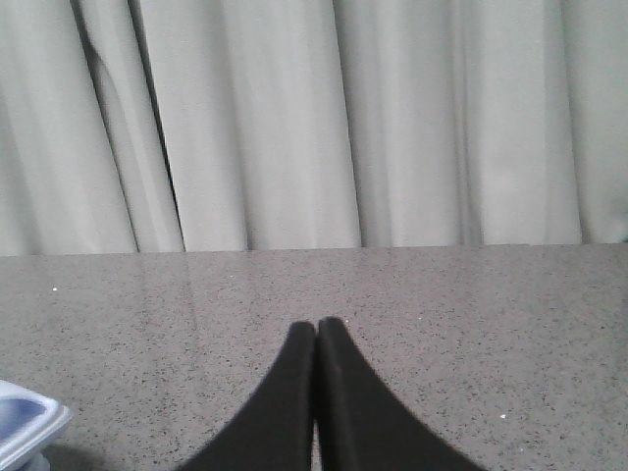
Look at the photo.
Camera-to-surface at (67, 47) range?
651 millimetres

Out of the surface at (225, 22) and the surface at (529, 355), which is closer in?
the surface at (529, 355)

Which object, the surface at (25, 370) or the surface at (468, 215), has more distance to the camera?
the surface at (468, 215)

